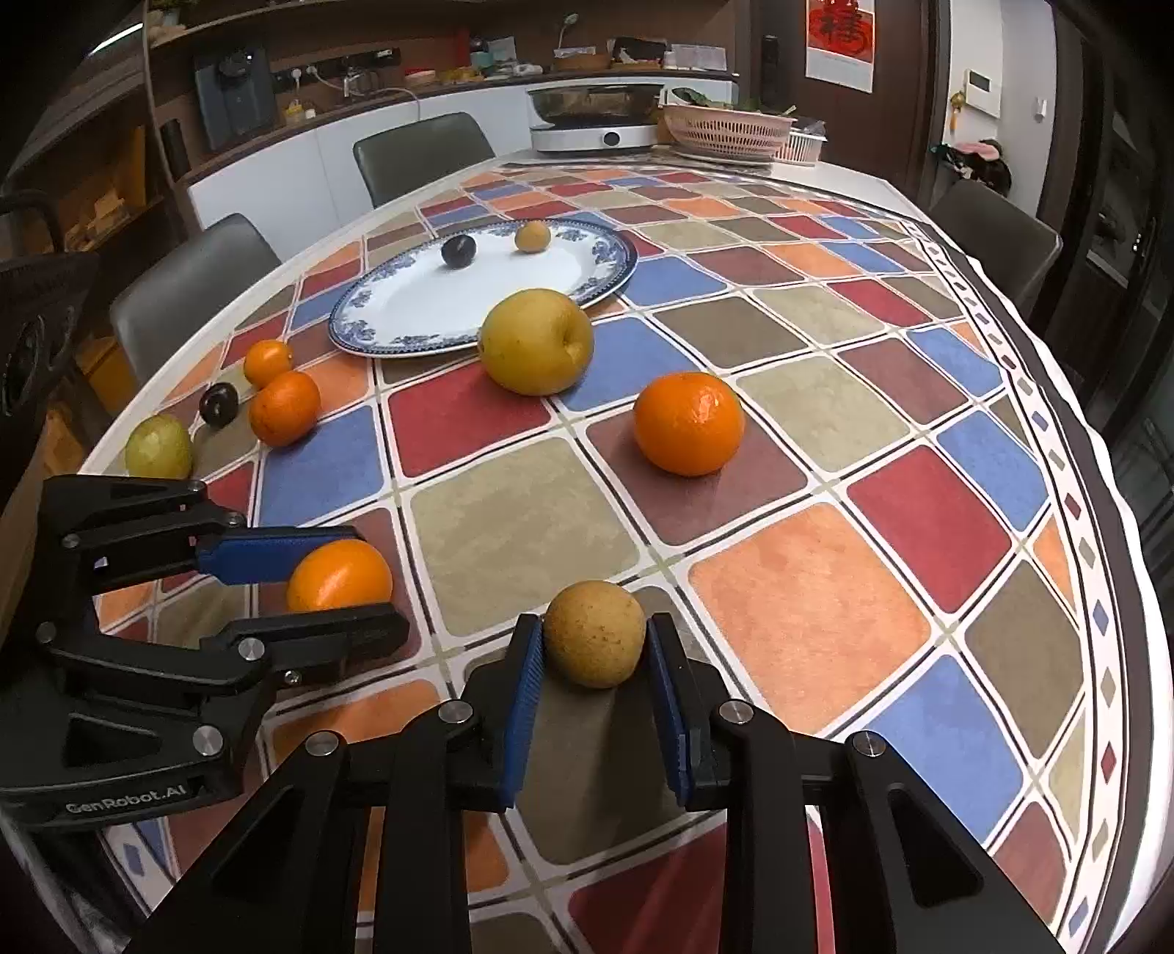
If the small brown fruit at (x=595, y=644) were perfectly sharp in this shot, would any blur on the dark plum at (x=459, y=252) come from it being in front of the focus or behind the focus? Answer in JSON. -> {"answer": "behind the focus"}
Which of the small brown fruit at (x=595, y=644) or the small tan fruit at (x=533, y=237) sits with a smaller gap to the image's upper border? Answer in JSON. -> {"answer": "the small tan fruit"}
